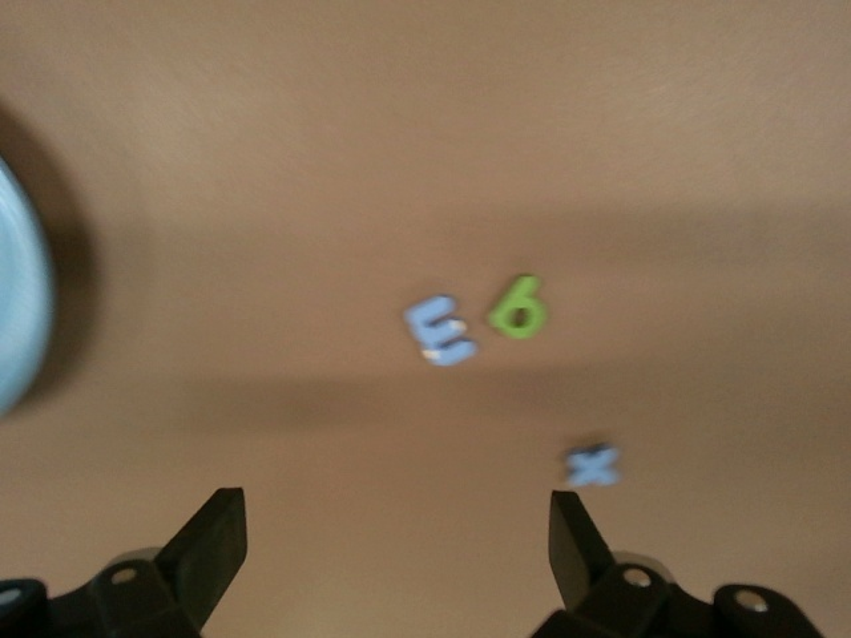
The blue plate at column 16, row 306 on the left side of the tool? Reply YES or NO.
YES
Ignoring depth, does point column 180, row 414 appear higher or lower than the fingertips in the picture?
higher
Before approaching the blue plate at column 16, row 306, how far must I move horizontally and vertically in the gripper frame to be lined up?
left: 8.2 in / up: 2.5 in
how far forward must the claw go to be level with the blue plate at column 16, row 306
roughly 4.4 in
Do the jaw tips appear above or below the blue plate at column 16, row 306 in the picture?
below
